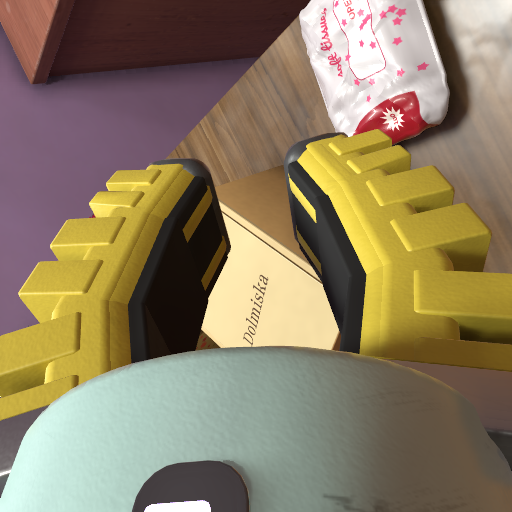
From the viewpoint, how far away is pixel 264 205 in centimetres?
33.0

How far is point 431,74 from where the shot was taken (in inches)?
10.61

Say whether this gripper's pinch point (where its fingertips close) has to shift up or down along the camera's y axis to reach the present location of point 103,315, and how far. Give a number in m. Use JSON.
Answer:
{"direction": "down", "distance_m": 0.020}

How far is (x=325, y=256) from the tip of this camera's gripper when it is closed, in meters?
0.026

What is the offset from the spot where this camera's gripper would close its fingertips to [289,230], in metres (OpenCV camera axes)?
(0.023, -0.008, 0.191)

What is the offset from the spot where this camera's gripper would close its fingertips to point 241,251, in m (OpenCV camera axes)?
(-0.010, 0.006, 0.206)

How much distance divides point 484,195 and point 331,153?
0.764 ft

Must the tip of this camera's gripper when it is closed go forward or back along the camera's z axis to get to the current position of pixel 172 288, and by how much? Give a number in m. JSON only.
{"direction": "back", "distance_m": 0.022}

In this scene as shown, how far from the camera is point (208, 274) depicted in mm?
118

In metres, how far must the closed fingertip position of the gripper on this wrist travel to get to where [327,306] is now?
0.175

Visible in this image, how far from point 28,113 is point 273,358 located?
26.32 inches

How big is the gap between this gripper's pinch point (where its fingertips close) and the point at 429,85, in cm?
20.6

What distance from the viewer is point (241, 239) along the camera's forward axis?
1.049 ft

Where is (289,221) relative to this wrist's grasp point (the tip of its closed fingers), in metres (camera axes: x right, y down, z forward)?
(0.024, -0.015, 0.200)

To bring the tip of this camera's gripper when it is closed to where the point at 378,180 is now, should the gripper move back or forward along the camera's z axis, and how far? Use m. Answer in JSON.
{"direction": "back", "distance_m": 0.026}

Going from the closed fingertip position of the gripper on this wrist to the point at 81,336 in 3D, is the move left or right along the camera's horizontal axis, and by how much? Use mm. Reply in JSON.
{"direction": "left", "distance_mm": 29}

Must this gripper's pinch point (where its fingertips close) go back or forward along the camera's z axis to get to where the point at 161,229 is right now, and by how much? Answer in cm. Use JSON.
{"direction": "back", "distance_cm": 2.0}

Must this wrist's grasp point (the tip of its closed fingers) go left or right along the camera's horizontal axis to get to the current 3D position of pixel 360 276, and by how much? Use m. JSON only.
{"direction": "right", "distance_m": 0.018}

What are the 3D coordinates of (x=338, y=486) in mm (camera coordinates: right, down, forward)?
(7, 19, 37)

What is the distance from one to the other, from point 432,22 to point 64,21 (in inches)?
17.05
